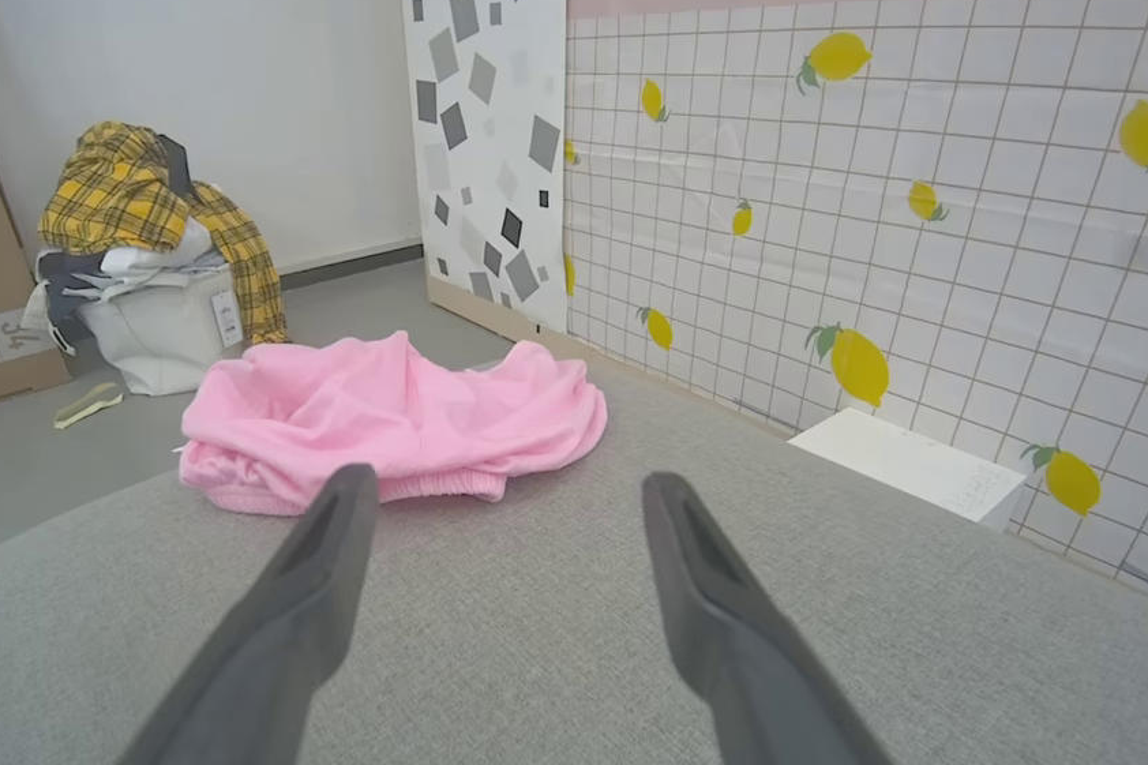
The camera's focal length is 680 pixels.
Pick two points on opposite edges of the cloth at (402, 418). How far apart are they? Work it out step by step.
Real span ≈ 25.5 cm
Edge pixels: (184, 434), (604, 405)
Span in pixels = sqrt((604 - 184)^2 + (434 - 405)^2) = 421 px
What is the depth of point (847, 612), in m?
0.291
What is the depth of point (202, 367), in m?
1.373
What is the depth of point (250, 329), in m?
1.427
